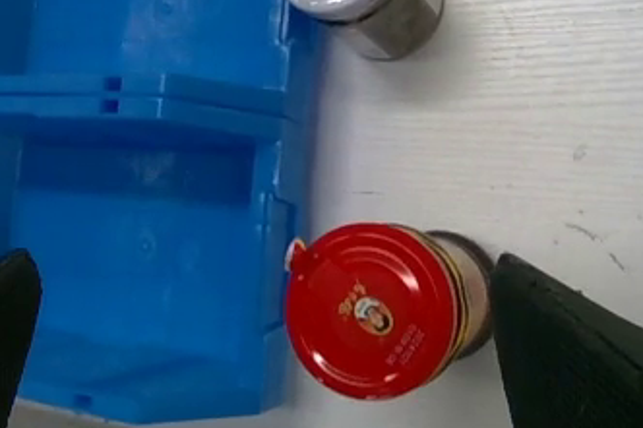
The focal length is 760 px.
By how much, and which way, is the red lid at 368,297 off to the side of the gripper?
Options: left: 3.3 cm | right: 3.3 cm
right: 3.3 cm
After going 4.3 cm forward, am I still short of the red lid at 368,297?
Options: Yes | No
Yes
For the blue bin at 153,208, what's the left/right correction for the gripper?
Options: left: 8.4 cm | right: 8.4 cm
left: 8.4 cm
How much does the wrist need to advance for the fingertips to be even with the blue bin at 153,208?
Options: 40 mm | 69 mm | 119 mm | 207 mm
207 mm
